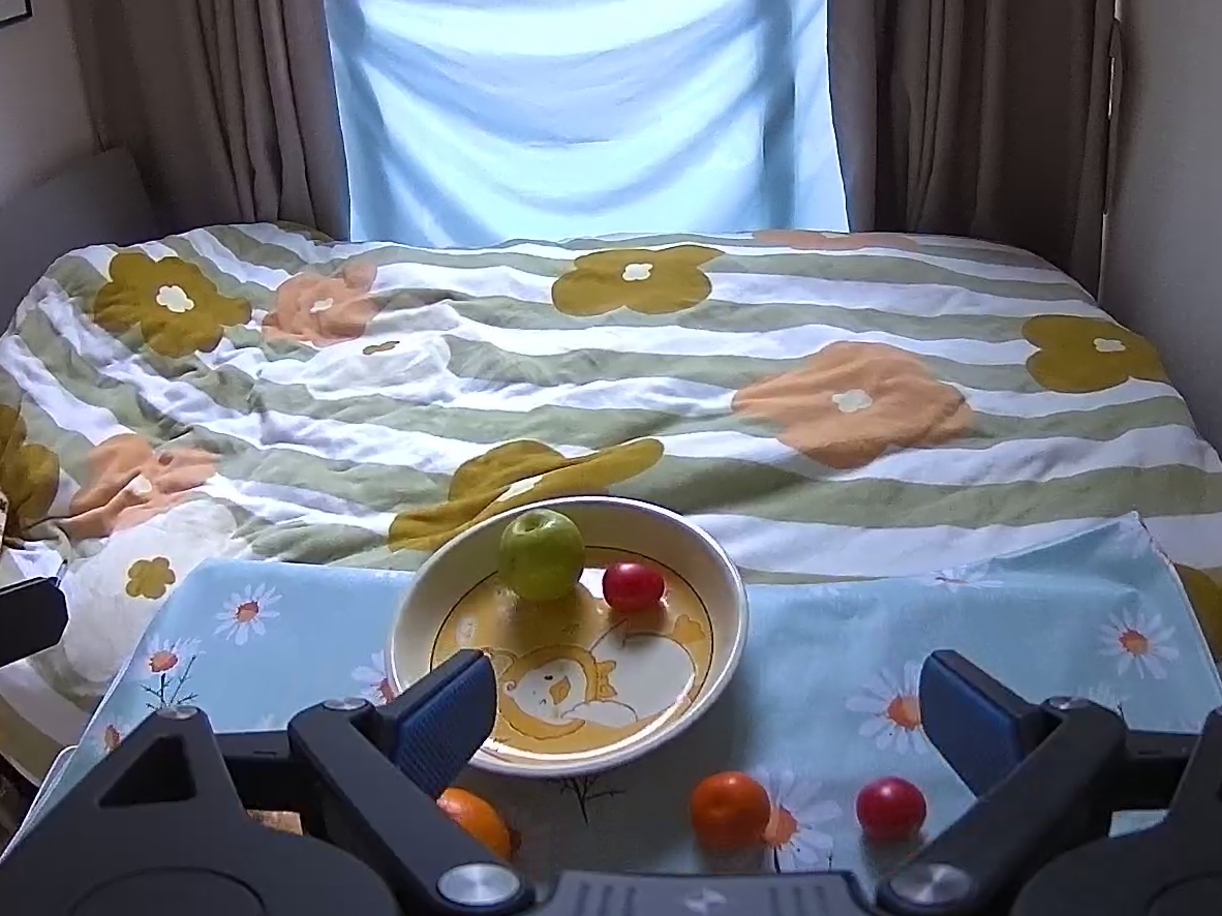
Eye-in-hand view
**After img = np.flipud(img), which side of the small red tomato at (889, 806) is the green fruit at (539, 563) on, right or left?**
Left

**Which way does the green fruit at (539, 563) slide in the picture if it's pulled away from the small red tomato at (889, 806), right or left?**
Left

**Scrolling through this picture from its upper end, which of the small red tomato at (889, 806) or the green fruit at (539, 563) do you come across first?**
The green fruit

